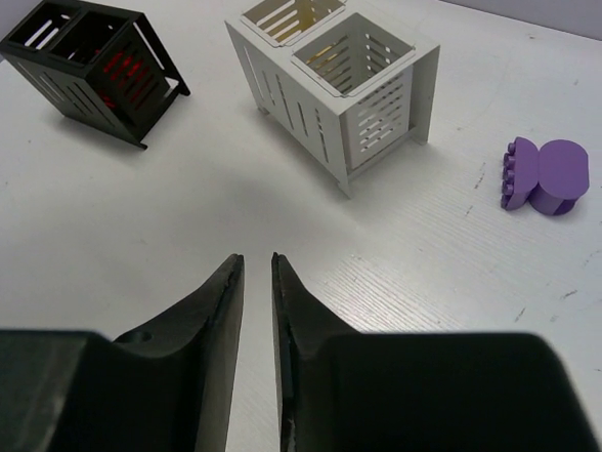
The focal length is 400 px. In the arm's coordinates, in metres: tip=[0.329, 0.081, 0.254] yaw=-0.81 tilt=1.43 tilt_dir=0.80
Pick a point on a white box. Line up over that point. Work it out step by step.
White box: pixel (339, 72)
Where the gripper would land: (331, 376)
Offset right in the picture ≈ 0.036 m
Offset up in the picture ≈ 0.280 m
Picture right, in the arm's axes = (cos(yaw), sin(yaw)) = (cos(-0.81), sin(-0.81)) = (0.689, -0.724)
Picture up, in the arm's axes = (-sin(yaw), cos(yaw)) = (0.724, 0.689)
Move = offset right × picture right + offset up × picture up = 0.036 × (0.689, -0.724) + 0.280 × (0.724, 0.689) = (0.228, 0.167) m
New position = tip + move = (0.329, 0.081) + (0.228, 0.167) = (0.557, 0.248) m
Length of the move = √(0.228² + 0.167²) = 0.283 m
Already lined up (within 0.02 m)? 0.283 ≥ 0.02, so no
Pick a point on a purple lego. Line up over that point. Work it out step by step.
Purple lego: pixel (562, 157)
Where the gripper would land: (331, 376)
Offset right in the picture ≈ 0.224 m
Offset up in the picture ≈ 0.172 m
Picture right, in the arm's axes = (cos(yaw), sin(yaw)) = (cos(-0.81), sin(-0.81)) = (0.689, -0.724)
Picture up, in the arm's axes = (-sin(yaw), cos(yaw)) = (0.724, 0.689)
Move = offset right × picture right + offset up × picture up = 0.224 × (0.689, -0.724) + 0.172 × (0.724, 0.689) = (0.279, -0.044) m
New position = tip + move = (0.329, 0.081) + (0.279, -0.044) = (0.608, 0.037) m
Length of the move = √(0.279² + (-0.044)²) = 0.282 m
Already lined up (within 0.02 m)? 0.282 ≥ 0.02, so no
